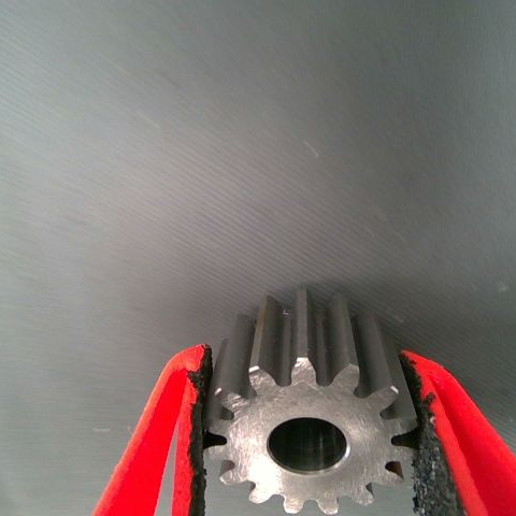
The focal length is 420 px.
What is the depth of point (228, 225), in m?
0.10
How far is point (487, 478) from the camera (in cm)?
6.1
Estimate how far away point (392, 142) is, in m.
0.09
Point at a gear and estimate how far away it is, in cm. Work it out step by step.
Location: (310, 405)
Edge pixels: (213, 398), (412, 404)
Apparent size = √((412 - 213)² + (404 - 398)²) = 199 px
Actual size ≈ 3.7 cm
Depth = focal length · actual size / apparent size = 420 · 3.7 / 199 = 7.8 cm
